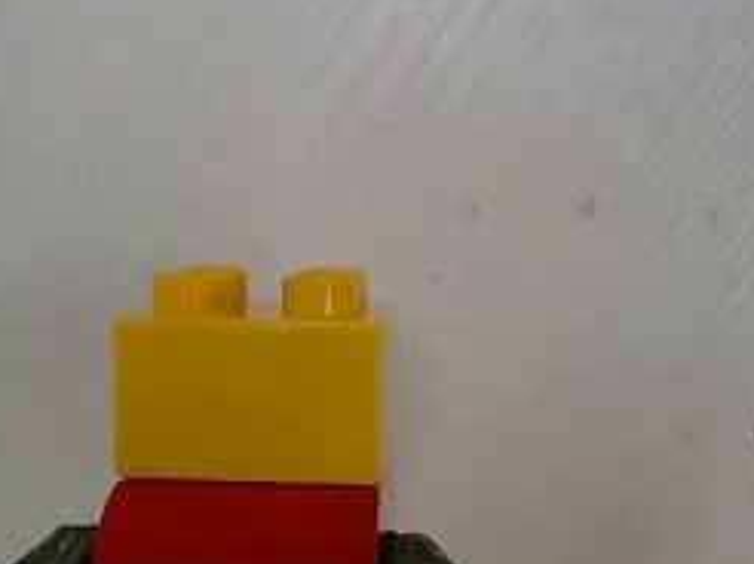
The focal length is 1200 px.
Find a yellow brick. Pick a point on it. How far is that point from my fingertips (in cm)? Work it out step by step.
Where the fingertips would meet: at (237, 555), depth ≈ 14.9 cm
Yellow brick: at (225, 393), depth ≈ 13.8 cm
Ahead = object depth - fingertip depth = 13.8 - 14.9 = -1.1 cm
Right of the fingertips ≈ -0.1 cm
Down from the fingertips ≈ -2.0 cm
Straight-line distance = √(ahead² + right² + down²) = √((-1.1)² + (-0.1)² + (-2.0)²) = 2.3 cm
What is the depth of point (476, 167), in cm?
20.4
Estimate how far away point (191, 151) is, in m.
0.21
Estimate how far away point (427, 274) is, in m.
0.21
